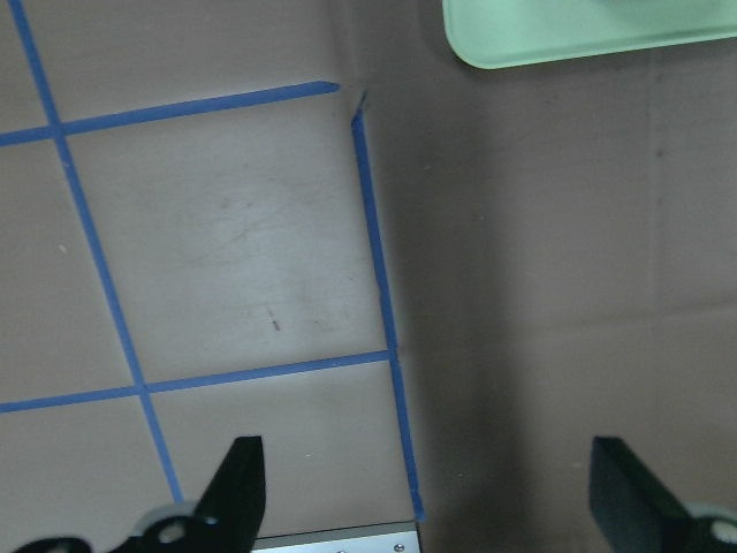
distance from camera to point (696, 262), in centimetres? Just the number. 48.0
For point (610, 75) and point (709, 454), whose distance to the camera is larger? point (709, 454)
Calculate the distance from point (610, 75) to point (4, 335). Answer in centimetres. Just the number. 57.0
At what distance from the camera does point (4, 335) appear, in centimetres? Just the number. 48.7
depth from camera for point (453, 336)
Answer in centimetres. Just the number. 49.9
